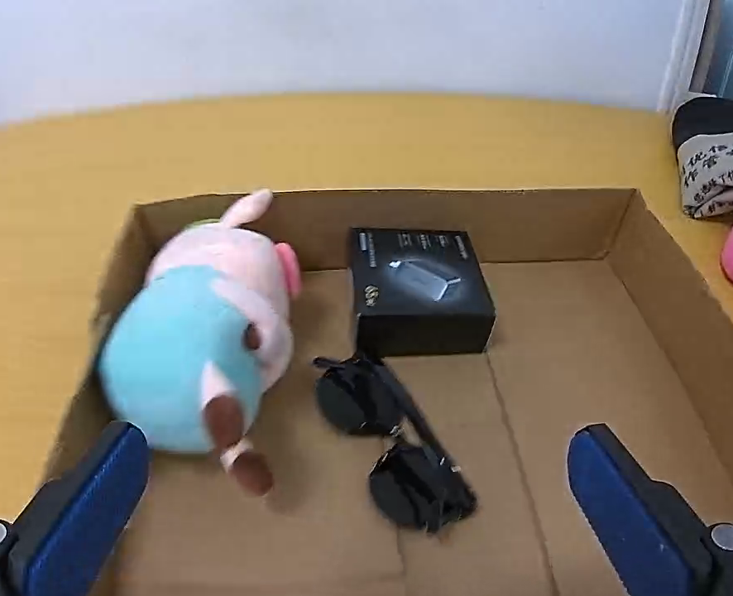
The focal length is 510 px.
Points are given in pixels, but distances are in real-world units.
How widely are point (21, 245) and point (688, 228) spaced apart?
806mm

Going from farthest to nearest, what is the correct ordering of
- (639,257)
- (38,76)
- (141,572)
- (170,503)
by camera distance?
(38,76), (639,257), (170,503), (141,572)

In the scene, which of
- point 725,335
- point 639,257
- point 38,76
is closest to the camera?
point 725,335

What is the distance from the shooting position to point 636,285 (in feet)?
1.42

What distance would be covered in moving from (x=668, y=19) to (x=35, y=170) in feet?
3.78

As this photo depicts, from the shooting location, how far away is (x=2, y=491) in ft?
0.87

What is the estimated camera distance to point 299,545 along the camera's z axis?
0.27 m

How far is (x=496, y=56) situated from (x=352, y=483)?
783 millimetres

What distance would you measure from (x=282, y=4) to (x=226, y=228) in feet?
1.83

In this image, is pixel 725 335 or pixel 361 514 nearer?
pixel 361 514

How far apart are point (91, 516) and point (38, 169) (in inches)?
27.42

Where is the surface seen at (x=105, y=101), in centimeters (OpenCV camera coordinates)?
(-45.6, -33.9, 75.3)

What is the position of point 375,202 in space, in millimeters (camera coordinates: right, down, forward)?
(7, -77, 405)

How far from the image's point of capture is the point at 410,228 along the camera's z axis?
16.78 inches

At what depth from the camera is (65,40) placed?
66.2 cm

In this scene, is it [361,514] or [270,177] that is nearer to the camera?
[361,514]

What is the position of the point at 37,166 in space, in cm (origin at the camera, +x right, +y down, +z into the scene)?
(-47.1, -18.3, 59.8)

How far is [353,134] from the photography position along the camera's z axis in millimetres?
680

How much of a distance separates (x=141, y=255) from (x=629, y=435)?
1.303 ft

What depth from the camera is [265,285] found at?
313mm

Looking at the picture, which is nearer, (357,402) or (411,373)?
(357,402)

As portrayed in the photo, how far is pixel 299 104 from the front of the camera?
2.502ft

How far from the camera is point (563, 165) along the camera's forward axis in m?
0.65
